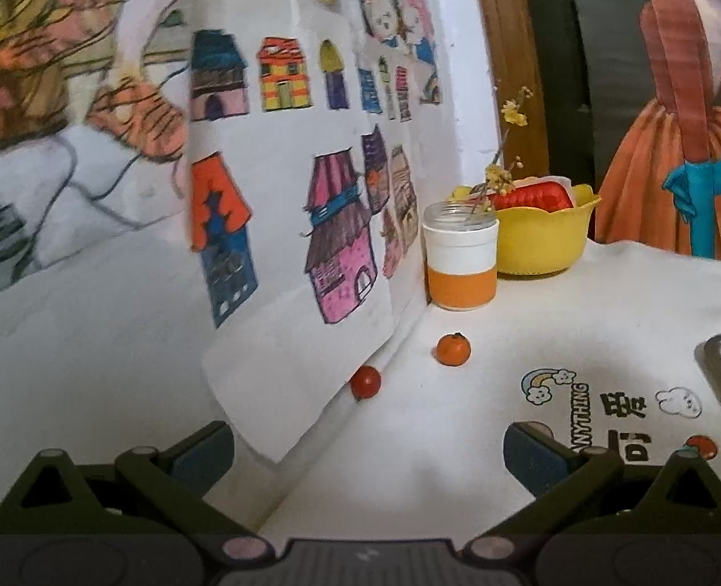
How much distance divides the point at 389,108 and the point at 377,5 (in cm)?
11.9

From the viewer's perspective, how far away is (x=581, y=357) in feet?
1.095

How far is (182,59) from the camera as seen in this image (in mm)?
160

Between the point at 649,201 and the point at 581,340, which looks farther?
the point at 649,201

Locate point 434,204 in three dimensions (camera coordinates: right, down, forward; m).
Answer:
(0.083, -0.100, 0.467)

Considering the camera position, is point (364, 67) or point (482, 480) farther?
point (364, 67)

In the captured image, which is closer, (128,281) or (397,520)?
(128,281)

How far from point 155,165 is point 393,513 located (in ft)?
0.703

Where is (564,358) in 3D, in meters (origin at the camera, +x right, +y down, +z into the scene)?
(0.177, 0.055, 0.336)

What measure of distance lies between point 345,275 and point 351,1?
240 millimetres

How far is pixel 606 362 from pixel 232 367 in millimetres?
300

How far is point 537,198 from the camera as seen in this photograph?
0.482 metres

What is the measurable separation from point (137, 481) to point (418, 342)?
34.2 cm

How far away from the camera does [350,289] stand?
0.295m

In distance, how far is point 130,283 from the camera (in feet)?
0.499

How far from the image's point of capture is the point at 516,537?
58 mm

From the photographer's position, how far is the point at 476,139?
642 mm

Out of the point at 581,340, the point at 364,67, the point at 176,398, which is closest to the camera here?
the point at 176,398

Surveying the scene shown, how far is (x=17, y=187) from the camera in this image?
0.342 ft

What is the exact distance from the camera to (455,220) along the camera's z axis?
17.06 inches

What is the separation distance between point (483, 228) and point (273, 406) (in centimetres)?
29.3

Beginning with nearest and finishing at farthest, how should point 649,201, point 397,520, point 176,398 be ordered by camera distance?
point 176,398
point 397,520
point 649,201

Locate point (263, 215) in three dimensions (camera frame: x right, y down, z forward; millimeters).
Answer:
(-51, -42, 220)
